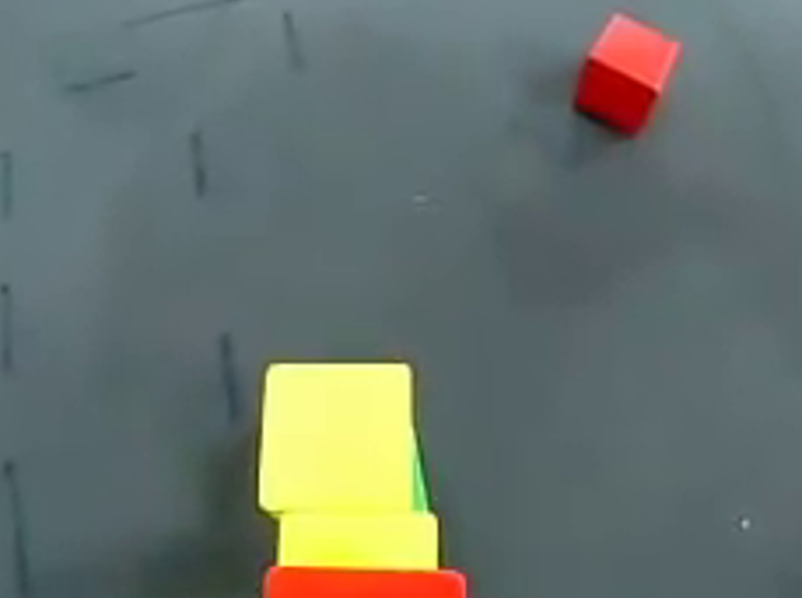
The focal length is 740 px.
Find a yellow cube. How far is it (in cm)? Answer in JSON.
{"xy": [337, 417], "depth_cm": 14.8}
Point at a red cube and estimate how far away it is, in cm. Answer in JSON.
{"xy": [625, 75], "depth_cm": 25.2}
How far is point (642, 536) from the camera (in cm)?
22.1
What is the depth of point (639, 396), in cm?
23.8
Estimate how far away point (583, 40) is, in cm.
29.6
